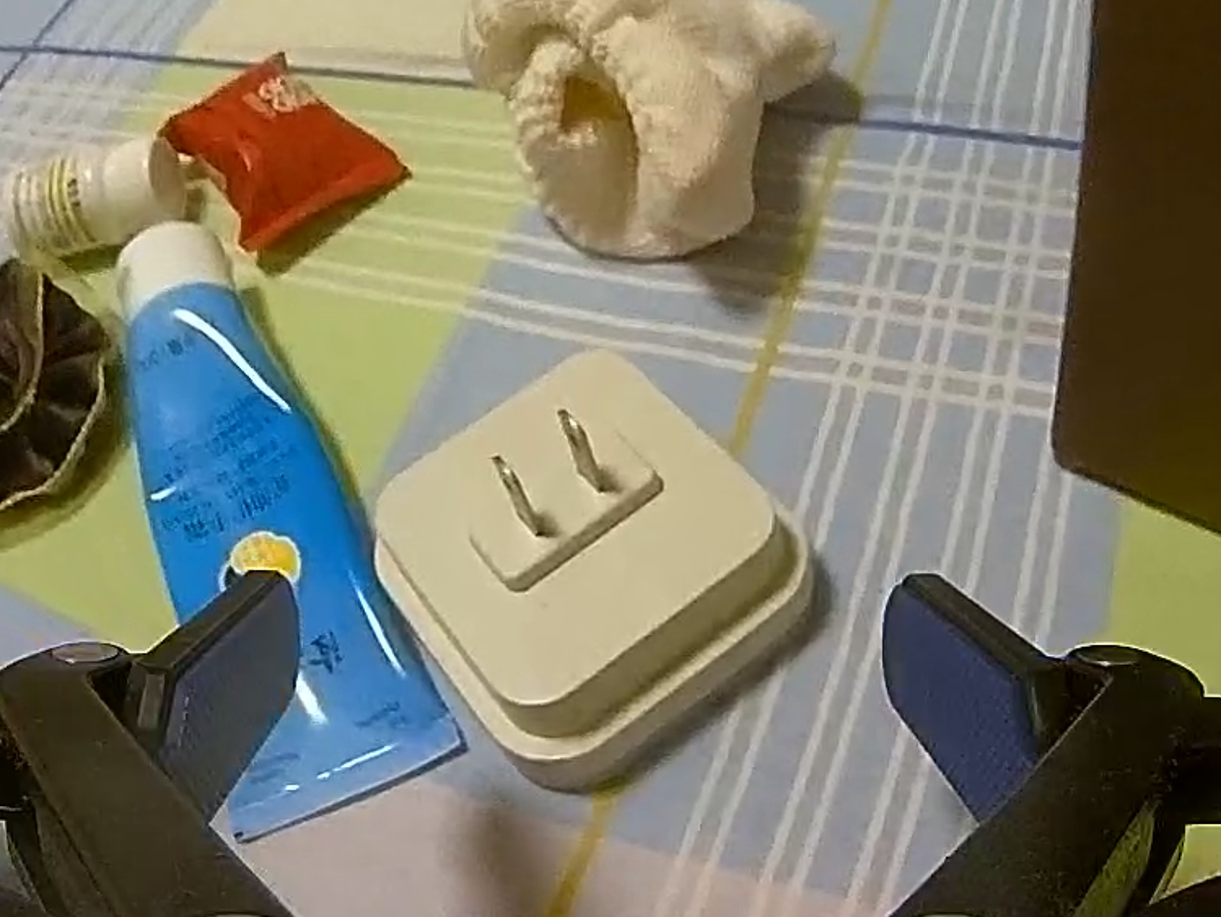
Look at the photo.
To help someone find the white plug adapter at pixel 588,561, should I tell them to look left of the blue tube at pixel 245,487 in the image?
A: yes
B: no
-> B
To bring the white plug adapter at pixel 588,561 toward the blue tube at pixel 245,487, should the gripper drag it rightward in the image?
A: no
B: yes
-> A
